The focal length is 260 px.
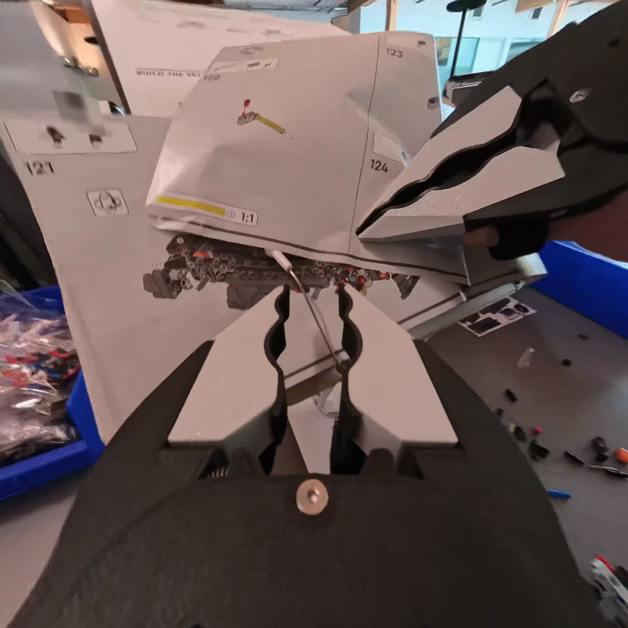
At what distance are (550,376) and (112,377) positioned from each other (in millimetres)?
495

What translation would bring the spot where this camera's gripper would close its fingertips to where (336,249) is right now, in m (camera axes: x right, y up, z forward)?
(0.015, 0.027, 0.024)

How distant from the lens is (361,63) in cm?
18.9

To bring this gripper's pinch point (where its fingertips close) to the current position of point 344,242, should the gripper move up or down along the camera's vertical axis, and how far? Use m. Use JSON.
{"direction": "up", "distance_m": 0.032}

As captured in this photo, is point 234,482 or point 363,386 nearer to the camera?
point 234,482

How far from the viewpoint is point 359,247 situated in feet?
0.58

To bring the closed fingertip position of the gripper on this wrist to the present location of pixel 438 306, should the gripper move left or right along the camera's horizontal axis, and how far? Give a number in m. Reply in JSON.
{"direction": "right", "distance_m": 0.082}

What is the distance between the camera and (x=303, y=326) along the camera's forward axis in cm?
16.7

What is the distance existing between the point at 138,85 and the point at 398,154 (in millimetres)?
186

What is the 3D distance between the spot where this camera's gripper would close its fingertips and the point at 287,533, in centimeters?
11.9

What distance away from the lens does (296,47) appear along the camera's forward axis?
197mm

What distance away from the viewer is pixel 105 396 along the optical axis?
0.14m

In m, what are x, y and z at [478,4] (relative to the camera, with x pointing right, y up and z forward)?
(1.740, 3.274, 2.783)

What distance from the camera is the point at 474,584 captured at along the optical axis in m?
0.04

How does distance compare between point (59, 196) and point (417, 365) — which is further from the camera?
point (59, 196)

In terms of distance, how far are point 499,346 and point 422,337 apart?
1.028ft

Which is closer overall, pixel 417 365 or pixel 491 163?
pixel 417 365

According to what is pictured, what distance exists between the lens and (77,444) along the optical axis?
0.27 metres

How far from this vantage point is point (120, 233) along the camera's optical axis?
0.15m

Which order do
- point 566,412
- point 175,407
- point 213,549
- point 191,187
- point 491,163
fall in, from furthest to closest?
point 566,412
point 191,187
point 491,163
point 175,407
point 213,549

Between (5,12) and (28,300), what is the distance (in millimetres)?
7308

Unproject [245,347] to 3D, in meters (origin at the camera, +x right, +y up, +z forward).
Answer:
(-0.023, -0.011, 0.090)

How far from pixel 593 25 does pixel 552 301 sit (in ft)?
1.71

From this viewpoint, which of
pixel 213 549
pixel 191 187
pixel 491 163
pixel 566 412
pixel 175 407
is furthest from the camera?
pixel 566 412

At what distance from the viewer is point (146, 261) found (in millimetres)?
153

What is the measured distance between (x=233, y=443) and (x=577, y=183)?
16.5cm

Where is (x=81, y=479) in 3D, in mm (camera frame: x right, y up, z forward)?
(-253, -181, 288)
